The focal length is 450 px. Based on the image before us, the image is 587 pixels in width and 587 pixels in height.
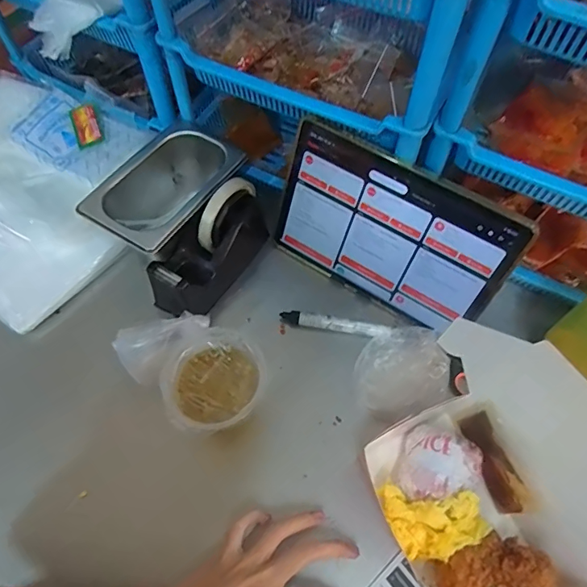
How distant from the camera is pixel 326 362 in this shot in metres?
0.506

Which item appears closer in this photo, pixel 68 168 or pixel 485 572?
pixel 485 572

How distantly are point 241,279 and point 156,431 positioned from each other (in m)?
0.200

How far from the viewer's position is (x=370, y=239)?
503 mm

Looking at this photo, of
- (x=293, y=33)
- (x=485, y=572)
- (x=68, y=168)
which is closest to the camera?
(x=485, y=572)

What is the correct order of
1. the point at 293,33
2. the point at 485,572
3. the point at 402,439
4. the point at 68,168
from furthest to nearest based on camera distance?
the point at 68,168
the point at 293,33
the point at 402,439
the point at 485,572

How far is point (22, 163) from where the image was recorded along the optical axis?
0.583 m

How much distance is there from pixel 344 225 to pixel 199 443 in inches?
11.09

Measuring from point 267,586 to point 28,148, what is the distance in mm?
587

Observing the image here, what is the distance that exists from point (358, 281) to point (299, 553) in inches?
11.40

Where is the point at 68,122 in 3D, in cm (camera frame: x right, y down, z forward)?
(-31.0, -23.5, 62.6)

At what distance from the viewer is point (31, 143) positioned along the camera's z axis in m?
0.603

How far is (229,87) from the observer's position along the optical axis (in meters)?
0.491

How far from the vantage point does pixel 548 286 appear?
0.527 m

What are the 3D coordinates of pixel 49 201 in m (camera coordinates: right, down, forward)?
(-0.296, -0.111, 0.550)

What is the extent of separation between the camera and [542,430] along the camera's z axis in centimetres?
37.3

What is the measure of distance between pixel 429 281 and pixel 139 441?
1.133ft

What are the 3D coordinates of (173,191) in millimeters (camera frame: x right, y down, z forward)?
(-153, -131, 581)

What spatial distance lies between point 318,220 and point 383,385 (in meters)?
0.198

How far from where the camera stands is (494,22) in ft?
1.082

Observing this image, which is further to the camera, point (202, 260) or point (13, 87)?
point (13, 87)

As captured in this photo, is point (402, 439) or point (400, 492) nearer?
point (400, 492)

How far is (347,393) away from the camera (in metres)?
0.486
